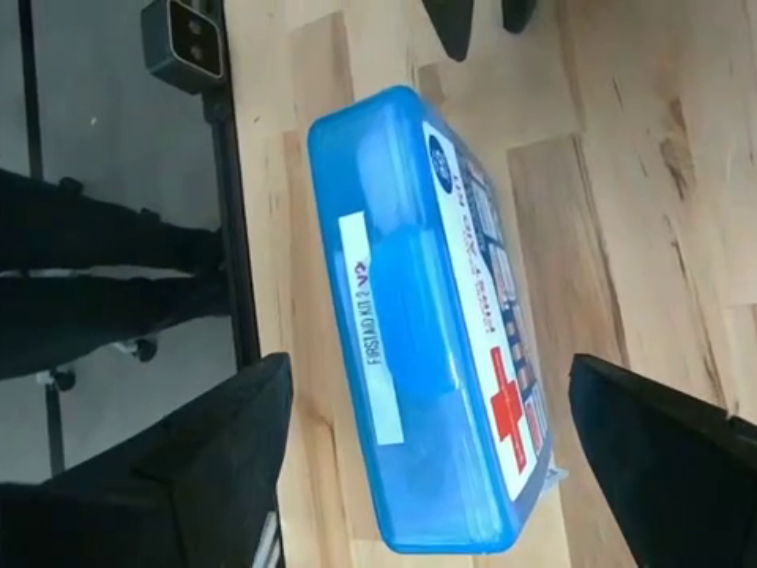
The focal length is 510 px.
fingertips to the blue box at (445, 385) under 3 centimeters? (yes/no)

no

